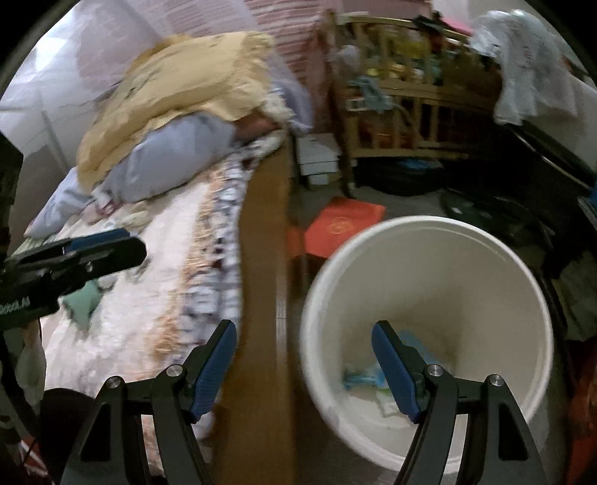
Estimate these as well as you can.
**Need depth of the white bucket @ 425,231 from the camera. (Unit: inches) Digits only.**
9.6

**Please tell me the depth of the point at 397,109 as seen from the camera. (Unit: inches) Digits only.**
27.4

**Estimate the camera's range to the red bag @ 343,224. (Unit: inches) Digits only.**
30.5

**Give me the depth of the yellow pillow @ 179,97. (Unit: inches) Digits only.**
12.3

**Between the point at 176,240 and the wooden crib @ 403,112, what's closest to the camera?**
point at 176,240

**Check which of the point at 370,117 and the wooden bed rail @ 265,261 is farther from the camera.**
point at 370,117

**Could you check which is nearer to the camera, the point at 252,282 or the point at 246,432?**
point at 246,432

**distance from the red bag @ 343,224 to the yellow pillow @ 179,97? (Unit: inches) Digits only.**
24.8

